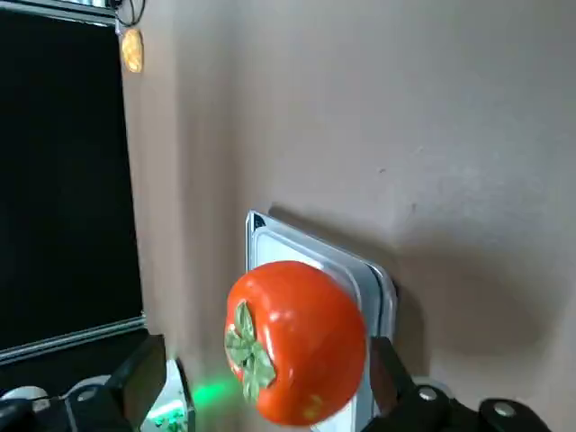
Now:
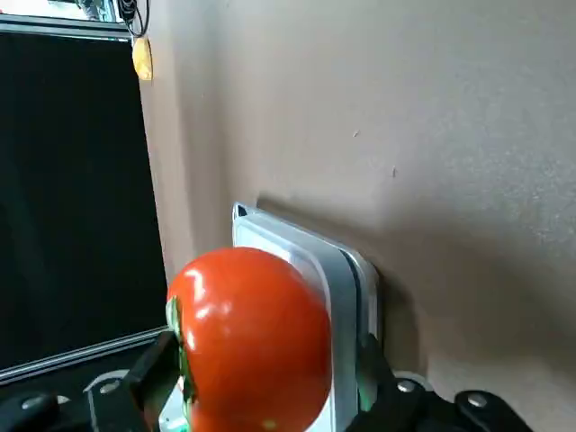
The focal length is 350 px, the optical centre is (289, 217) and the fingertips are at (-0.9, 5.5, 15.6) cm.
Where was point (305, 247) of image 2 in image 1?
[339, 261]
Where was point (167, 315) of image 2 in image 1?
[236, 316]
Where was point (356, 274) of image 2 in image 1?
[381, 286]
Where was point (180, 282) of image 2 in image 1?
[245, 289]
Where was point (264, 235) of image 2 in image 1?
[294, 247]
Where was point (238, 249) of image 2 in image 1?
[289, 263]
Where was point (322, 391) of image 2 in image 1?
[355, 382]
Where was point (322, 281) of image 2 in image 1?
[356, 291]
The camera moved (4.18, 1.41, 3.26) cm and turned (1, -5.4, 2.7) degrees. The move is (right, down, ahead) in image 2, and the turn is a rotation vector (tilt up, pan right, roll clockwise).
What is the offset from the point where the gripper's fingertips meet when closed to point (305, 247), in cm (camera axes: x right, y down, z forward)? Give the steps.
Same point in image 1: (339, 261)
Lens distortion: small
Without the rotation = (339, 261) rotated by (-1, 5.4, -2.7) degrees = (376, 265)
Parallax in x = 376 - 305 = 71 px
Pixels from centre = 376 - 289 = 87 px
Depth = (focal length * move right - pixels from centre * move ahead) / parallax = (350 * 4.18 - 87 * 3.26) / 71 = (1463 - 283.62) / 71 = 1179.38 / 71 = 16.6 cm
Right of the camera = (x - centre x) * depth / focal length = (305 - 289) * 16.6 / 350 = 0.8 cm
Down from the camera = (y - centre y) * depth / focal length = (247 - 217) * 16.6 / 350 = 1.4 cm
From the fingertips = (right, down, depth) - fingertips = (0.8, 1.4, 16.6) - (-0.9, 5.5, 15.6) = (1.7, -4.1, 1.0) cm
If I closed now, would that point be between the fingertips? no
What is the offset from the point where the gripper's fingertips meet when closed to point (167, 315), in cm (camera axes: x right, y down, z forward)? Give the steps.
Same point in image 1: (236, 316)
Lens distortion: small
Without the rotation = (236, 316) rotated by (-1, 5.4, -2.7) degrees = (274, 323)
Parallax in x = 274 - 167 = 107 px
Pixels from centre = 274 - 289 = -15 px
Depth = (focal length * move right - pixels from centre * move ahead) / parallax = (350 * 4.18 - (-15) * 3.26) / 107 = (1463 - (-48.9)) / 107 = 1511.9 / 107 = 14.1 cm
Right of the camera = (x - centre x) * depth / focal length = (167 - 289) * 14.1 / 350 = -4.9 cm
Down from the camera = (y - centre y) * depth / focal length = (315 - 217) * 14.1 / 350 = 3.9 cm
From the fingertips = (right, down, depth) - fingertips = (-4.9, 3.9, 14.1) - (-0.9, 5.5, 15.6) = (-4.0, -1.6, -1.5) cm
If I closed now, would that point be between the fingertips? maybe
